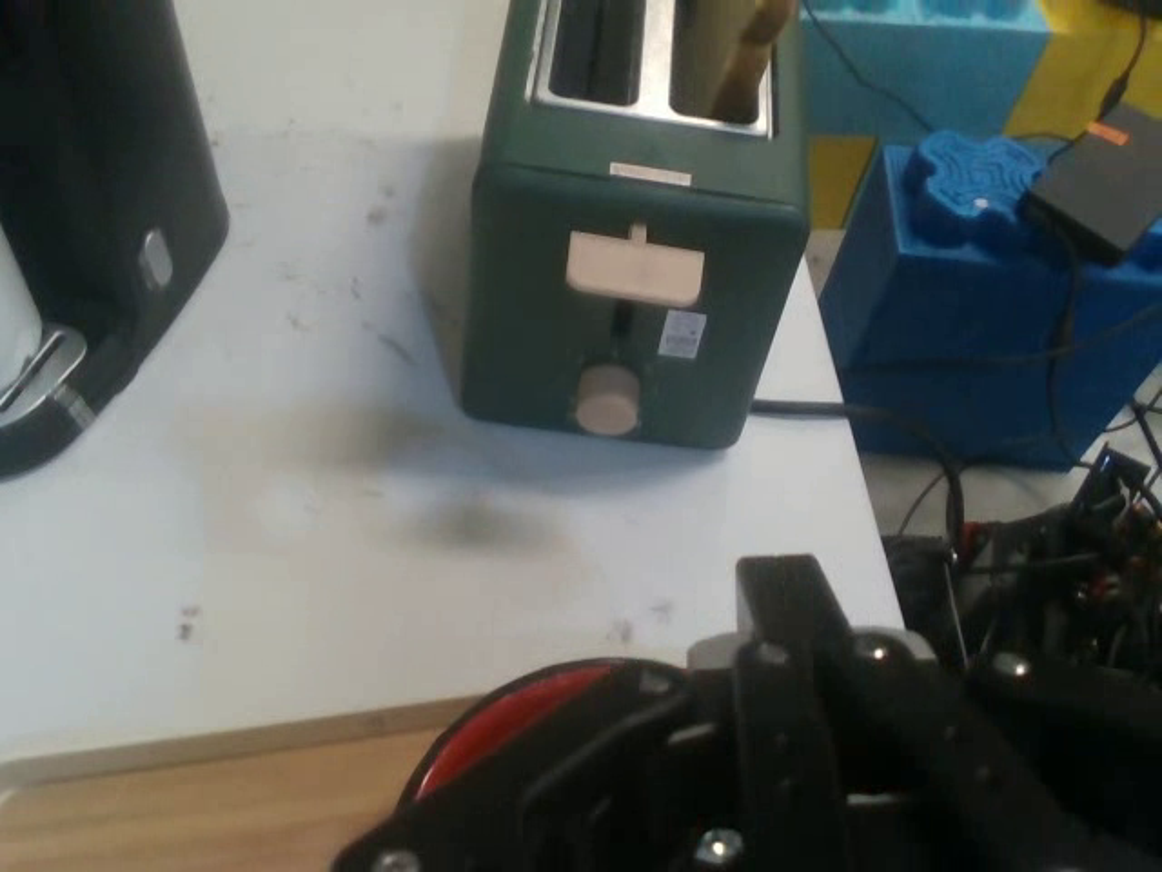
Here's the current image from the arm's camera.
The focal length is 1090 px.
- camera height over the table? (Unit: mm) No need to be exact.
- The camera is at 413 mm.
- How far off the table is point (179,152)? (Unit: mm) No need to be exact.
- Its height is 69 mm.
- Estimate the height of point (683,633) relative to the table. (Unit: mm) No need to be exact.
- Its height is 0 mm.
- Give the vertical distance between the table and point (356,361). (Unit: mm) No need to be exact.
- It's 0 mm up.
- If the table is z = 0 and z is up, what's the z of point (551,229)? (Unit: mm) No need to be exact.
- It's 134 mm up.
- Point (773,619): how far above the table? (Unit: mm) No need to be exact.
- It's 279 mm up.
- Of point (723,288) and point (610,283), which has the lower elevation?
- Point (723,288) is lower.
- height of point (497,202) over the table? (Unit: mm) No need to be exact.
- Its height is 143 mm.
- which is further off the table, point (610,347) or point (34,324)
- Point (610,347) is higher.
